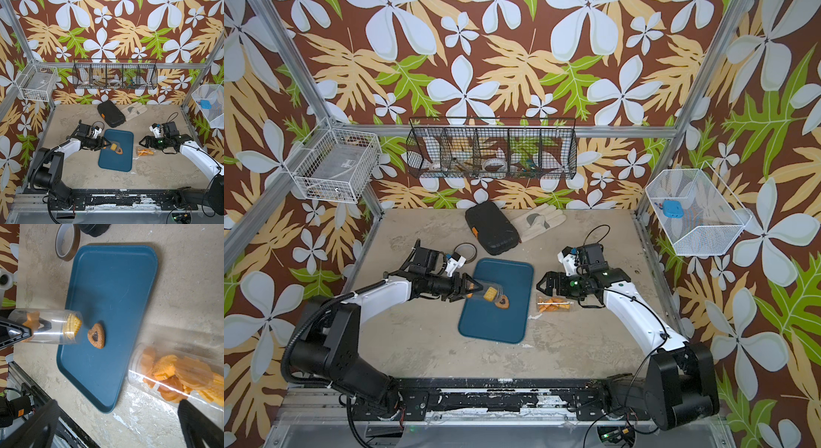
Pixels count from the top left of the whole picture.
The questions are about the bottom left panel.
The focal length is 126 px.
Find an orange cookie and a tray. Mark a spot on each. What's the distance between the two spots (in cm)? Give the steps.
Orange cookie: at (32, 318), depth ≈ 23.1 cm
Tray: at (110, 282), depth ≈ 26.0 cm
Offset across the image ≈ 15.9 cm
Depth offset = 26.0 - 23.1 = 2.9 cm
Straight-line distance = √(offset across the image² + depth offset²) = √(15.9² + 2.9²) = 16.2 cm
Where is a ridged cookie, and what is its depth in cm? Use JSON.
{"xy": [72, 327], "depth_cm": 23.0}
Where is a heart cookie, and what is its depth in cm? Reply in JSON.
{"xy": [97, 336], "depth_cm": 26.5}
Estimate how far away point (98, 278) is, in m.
0.28
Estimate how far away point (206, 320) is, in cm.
17.0
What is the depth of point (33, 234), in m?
0.47
